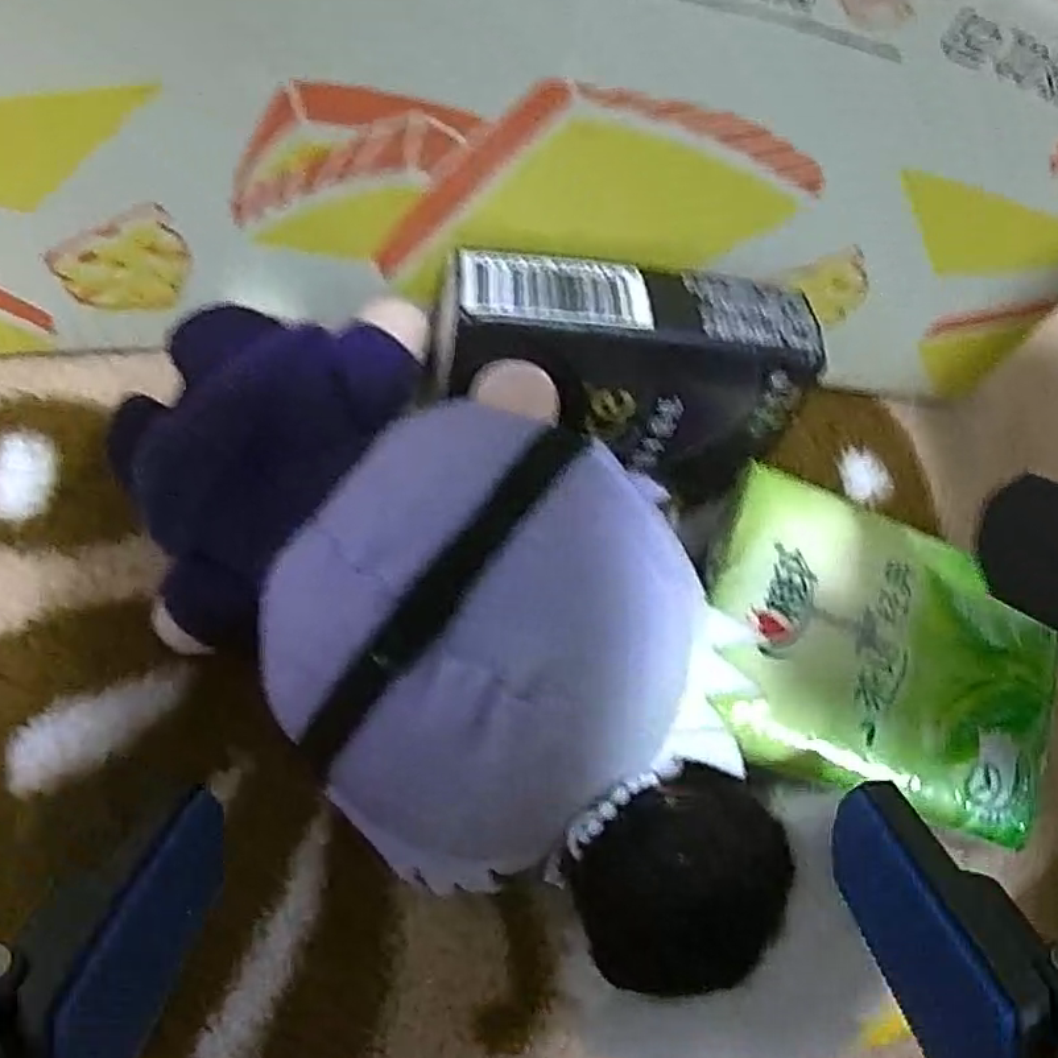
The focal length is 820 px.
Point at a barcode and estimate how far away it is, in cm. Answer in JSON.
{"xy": [556, 292], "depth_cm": 12.3}
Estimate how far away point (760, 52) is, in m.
0.091
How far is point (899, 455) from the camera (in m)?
0.180
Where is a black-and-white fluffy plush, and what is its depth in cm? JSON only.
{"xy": [689, 908], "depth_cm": 10.5}
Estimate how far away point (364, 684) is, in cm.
10.2
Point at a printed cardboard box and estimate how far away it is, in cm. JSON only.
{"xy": [412, 103], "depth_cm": 9.9}
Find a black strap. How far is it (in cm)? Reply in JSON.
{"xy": [439, 599], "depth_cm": 10.2}
